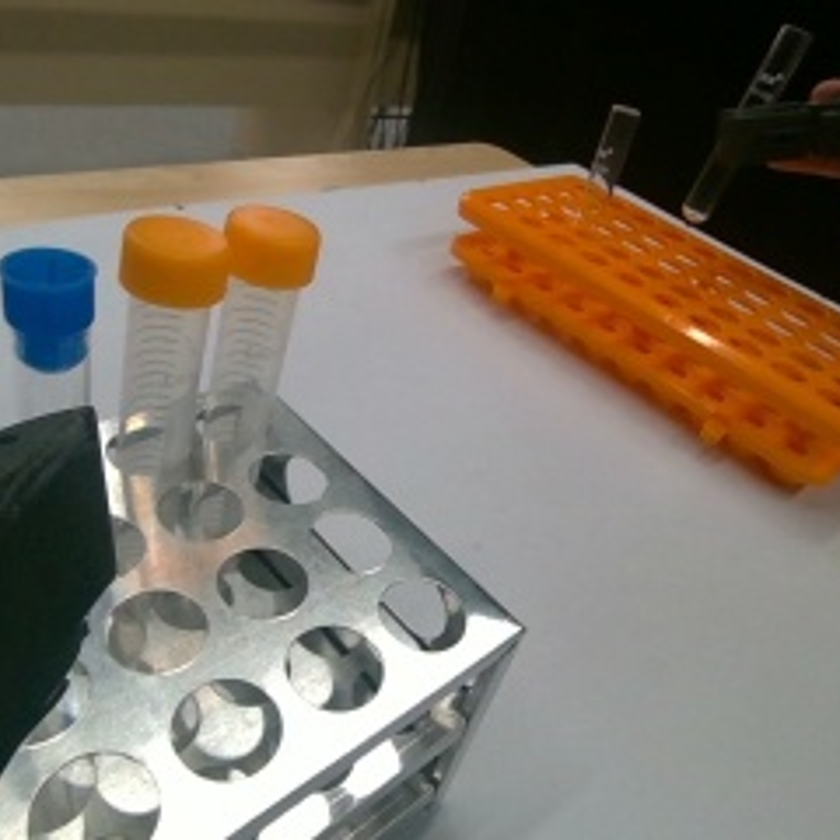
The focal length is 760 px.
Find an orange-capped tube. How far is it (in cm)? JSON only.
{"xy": [271, 236], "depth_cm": 15.9}
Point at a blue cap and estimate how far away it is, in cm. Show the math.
Pixel: (43, 271)
Edges: (47, 250), (47, 372)
Span in pixels = 372 - 250 = 122 px
Physical span ≈ 2.3 cm
Depth = focal length · physical span / span in pixels = 760 · 2.3 / 122 = 14.3 cm
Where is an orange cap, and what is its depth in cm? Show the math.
Pixel: (173, 257)
Edges: (120, 262), (229, 262)
Span in pixels = 229 - 120 = 109 px
Physical span ≈ 2.0 cm
Depth = focal length · physical span / span in pixels = 760 · 2.0 / 109 = 13.9 cm
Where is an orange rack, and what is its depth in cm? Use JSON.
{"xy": [782, 376], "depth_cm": 34.0}
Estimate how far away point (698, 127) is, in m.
1.211
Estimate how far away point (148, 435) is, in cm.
16.6
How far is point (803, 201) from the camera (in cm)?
111.1
